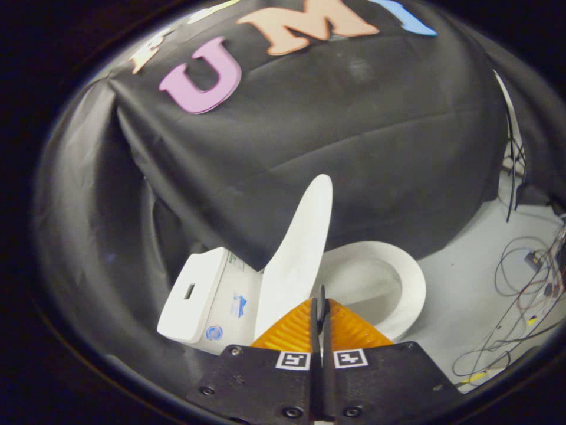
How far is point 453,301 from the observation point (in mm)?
339

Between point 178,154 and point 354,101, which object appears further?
point 178,154

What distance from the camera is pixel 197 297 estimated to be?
1.285ft

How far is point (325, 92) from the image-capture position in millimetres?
404

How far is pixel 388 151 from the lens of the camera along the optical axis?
0.460 metres

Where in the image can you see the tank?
(200, 298)

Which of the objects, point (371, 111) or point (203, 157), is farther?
point (203, 157)

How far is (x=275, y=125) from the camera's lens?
19.33 inches

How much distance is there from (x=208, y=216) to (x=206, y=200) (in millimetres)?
70

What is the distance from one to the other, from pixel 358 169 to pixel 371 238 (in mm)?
311

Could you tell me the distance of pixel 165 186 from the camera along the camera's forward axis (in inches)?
23.11

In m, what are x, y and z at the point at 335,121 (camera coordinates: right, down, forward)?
(0.129, -0.287, 0.448)

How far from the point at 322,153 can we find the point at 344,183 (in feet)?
0.407

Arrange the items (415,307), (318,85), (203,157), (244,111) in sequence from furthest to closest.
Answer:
(203,157) → (244,111) → (318,85) → (415,307)

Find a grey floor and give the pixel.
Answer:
[466,283]

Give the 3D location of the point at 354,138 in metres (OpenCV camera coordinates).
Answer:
(0.188, -0.240, 0.464)

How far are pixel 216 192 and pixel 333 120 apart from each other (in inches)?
18.85

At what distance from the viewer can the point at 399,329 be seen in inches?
9.23

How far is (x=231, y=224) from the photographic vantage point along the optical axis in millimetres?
737
